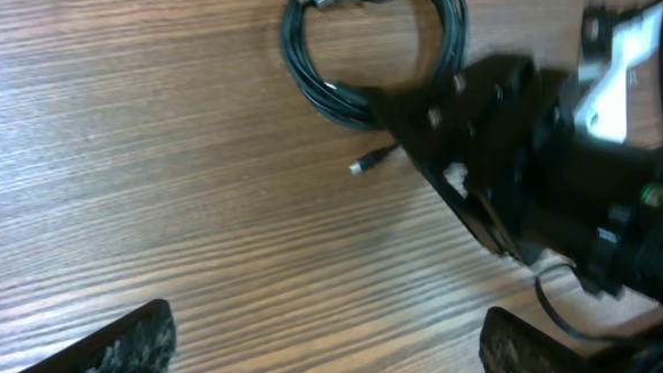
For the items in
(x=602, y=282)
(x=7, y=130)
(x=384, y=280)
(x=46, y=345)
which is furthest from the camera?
(x=384, y=280)

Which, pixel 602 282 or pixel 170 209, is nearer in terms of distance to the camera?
pixel 602 282

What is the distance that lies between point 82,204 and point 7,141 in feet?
0.157

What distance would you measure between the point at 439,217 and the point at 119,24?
9.72 inches

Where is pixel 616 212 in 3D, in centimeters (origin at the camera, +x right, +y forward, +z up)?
(10.5, 13.4, -0.9)

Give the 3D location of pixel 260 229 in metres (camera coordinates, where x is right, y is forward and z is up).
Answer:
(-0.047, 0.246, -0.029)

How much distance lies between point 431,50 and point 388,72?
1.49 inches

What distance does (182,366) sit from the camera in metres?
0.243

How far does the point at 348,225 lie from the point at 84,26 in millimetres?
197

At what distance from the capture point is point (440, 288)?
0.299 metres

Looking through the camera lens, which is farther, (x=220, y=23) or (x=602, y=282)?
(x=220, y=23)

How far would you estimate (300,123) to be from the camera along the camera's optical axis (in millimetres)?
244

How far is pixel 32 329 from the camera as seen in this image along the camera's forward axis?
21.3 cm

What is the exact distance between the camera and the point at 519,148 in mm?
145

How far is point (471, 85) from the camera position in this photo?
0.170 m

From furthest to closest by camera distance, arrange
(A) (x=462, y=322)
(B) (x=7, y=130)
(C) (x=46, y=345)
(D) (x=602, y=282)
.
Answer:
(A) (x=462, y=322), (C) (x=46, y=345), (B) (x=7, y=130), (D) (x=602, y=282)

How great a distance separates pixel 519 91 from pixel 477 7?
149 millimetres

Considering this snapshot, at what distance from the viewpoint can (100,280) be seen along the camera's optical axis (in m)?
0.221

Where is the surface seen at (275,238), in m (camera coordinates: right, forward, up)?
(-0.038, 0.250, -0.035)

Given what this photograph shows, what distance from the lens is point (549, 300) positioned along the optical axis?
0.341 m

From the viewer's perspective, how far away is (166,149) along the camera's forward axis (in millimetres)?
222

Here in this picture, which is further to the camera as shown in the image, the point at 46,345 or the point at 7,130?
the point at 46,345

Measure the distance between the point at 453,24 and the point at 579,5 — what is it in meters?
0.133
